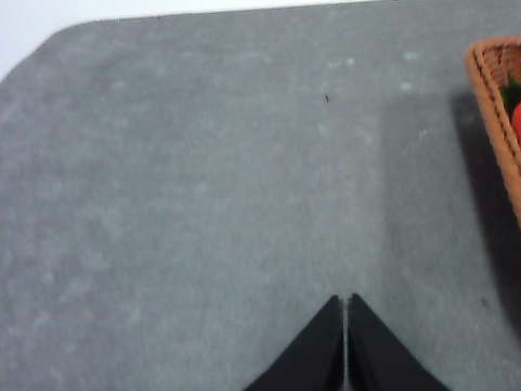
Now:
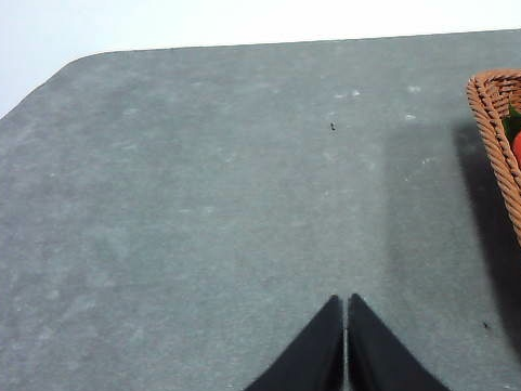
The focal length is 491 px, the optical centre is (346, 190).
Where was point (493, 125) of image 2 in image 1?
[492, 98]
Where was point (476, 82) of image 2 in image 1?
[474, 52]
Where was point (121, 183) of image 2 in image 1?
[112, 161]
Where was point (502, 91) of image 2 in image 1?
[500, 60]
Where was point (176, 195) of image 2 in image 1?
[168, 172]
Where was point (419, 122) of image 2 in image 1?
[416, 92]
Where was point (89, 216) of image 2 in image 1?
[81, 195]
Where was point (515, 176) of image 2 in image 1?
[514, 153]
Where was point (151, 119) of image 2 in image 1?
[140, 92]
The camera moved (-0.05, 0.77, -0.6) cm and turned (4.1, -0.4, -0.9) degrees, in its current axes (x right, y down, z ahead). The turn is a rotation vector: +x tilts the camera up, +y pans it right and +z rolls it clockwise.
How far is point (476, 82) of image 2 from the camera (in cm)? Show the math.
Match in image 1: (474, 52)
Lens distortion: small
Without the rotation = (474, 52) rotated by (-4.1, 0.4, 0.9) degrees = (477, 91)
Shift in y = 91 - 82 = 9 px, too small to triangulate
Depth ≈ 39.0 cm
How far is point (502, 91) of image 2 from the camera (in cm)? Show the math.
Match in image 1: (500, 60)
Lens distortion: small
Without the rotation = (500, 60) rotated by (-4.1, 0.4, 0.9) degrees = (503, 99)
Shift in y = 99 - 91 = 8 px, too small to triangulate
Depth ≈ 40.3 cm
